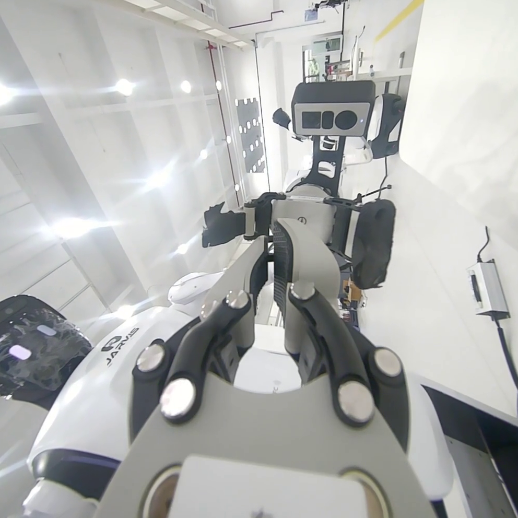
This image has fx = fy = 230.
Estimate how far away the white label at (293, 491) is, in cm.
5.3
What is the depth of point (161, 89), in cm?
446.6
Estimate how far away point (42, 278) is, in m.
2.95
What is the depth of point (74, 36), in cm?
304.7
